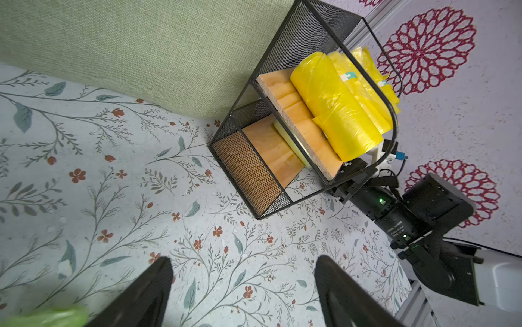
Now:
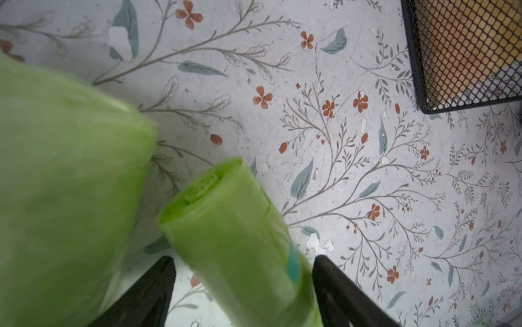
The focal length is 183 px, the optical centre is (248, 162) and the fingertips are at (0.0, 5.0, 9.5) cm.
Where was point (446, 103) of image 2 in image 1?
[269, 210]
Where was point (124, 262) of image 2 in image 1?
out of view
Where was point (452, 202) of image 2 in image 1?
[302, 259]
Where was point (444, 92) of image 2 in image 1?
[264, 206]
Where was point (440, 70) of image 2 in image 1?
[256, 197]
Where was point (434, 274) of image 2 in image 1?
[312, 315]
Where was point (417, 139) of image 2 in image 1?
[262, 233]
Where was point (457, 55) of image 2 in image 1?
[261, 187]
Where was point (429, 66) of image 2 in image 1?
[249, 198]
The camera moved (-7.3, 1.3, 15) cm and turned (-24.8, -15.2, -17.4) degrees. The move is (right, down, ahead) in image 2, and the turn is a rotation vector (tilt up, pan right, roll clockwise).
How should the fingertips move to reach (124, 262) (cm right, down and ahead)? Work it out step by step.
Match in image 1: out of view, so can't triangulate
Estimated depth ≈ 10.1 cm
Right of the camera ≈ -6.8 cm
Down from the camera ≈ 5.2 cm
From the fingertips = (right, down, depth) - fingertips = (-6.8, 5.2, 10.1) - (0.0, 5.0, 9.5) = (-6.8, 0.2, 0.6) cm
If I closed now, would that point be between the fingertips? no
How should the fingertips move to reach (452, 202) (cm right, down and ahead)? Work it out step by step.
Match in image 1: (302, 259)
Lens distortion: small
Without the rotation = (302, 259) rotated by (24.8, 15.2, 17.4) degrees = (328, 195)
Parallax in x = 328 - 452 = -124 px
Pixels from centre = 328 - 248 = 80 px
Depth = (focal length * move right - pixels from centre * move ahead) / parallax = (183 * (-7.3) - 80 * 15) / (-124) = (-1335.9 - 1200) / (-124) = -2535.9 / (-124) = 20.5 cm
Right of the camera ≈ 23.0 cm
Down from the camera ≈ 4.2 cm
From the fingertips = (right, down, depth) - fingertips = (23.0, 4.2, 20.5) - (0.0, 5.0, 9.5) = (23.0, -0.8, 11.0) cm
If I closed now, would that point be between the fingertips? no
